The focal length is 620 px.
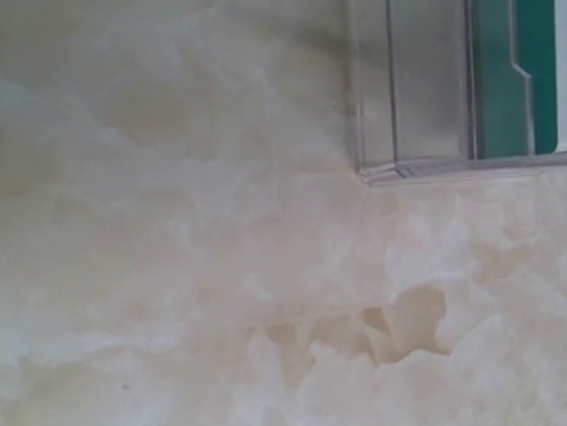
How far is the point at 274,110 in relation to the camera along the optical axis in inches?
7.38

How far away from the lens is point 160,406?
0.167 metres

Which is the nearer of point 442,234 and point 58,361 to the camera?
point 58,361

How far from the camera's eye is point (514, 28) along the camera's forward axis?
0.539 feet

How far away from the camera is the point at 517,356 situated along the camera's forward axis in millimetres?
247

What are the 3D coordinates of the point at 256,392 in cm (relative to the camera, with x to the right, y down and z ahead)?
(-0.8, 5.4, 18.3)

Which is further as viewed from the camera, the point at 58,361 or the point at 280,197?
the point at 280,197

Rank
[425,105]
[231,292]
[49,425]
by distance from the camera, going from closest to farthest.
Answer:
[49,425] < [231,292] < [425,105]

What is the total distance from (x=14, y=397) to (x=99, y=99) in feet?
0.254

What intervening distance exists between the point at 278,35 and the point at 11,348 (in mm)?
115

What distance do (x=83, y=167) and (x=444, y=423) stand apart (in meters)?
0.158

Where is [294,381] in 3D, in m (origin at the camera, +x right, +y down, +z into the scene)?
(0.003, 0.053, 0.190)

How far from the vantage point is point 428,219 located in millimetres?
221

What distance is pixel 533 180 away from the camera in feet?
0.825

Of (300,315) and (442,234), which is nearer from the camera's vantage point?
(300,315)

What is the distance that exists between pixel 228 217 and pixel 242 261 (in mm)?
14

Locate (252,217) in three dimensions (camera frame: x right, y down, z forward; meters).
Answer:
(-0.009, 0.002, 0.183)

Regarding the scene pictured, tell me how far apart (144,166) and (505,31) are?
104 millimetres

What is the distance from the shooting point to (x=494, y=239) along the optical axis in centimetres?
23.9

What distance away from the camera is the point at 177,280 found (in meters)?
0.171

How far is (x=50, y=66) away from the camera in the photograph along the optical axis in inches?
6.08

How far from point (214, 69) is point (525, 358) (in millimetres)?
173

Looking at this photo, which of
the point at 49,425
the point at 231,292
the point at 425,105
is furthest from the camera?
the point at 425,105
